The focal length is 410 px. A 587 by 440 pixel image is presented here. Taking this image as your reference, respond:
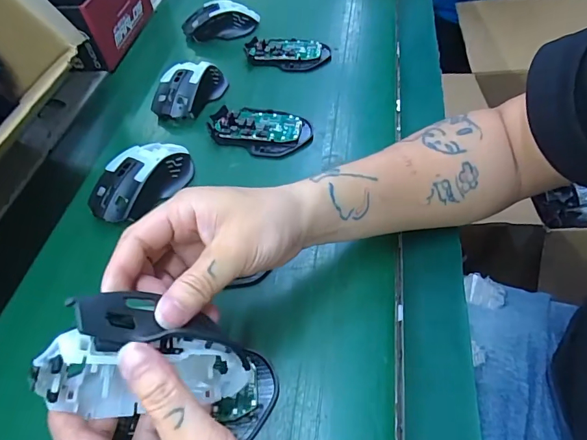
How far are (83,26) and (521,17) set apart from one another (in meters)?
0.74

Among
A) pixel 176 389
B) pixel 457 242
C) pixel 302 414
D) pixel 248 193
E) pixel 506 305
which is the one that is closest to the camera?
pixel 176 389

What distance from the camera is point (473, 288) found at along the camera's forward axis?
18.97 inches

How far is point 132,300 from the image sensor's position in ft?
0.74

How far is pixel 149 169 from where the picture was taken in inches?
15.92

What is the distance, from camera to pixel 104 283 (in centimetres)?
22.7

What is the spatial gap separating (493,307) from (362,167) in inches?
10.27

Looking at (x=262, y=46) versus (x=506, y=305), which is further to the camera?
(x=262, y=46)

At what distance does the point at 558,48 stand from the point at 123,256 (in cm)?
32.3

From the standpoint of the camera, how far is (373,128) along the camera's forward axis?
499 mm

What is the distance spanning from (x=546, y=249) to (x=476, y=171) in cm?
28.9

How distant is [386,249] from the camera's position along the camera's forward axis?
0.39 metres

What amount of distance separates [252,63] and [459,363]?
452 millimetres

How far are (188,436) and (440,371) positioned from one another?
19.0cm

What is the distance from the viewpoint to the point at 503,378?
16.16 inches

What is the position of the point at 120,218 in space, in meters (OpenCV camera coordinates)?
(-0.166, -0.002, 0.396)

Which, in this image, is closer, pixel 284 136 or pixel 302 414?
pixel 302 414

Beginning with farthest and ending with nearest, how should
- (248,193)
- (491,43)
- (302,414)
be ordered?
(491,43)
(302,414)
(248,193)

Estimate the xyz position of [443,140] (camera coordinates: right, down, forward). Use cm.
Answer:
(12.0, -6.3, 32.9)

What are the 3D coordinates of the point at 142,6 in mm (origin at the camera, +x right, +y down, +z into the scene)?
(-240, -340, 657)

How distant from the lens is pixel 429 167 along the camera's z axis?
12.54 inches

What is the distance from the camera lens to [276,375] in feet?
1.00

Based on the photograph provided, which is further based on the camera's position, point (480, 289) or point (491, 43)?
point (491, 43)
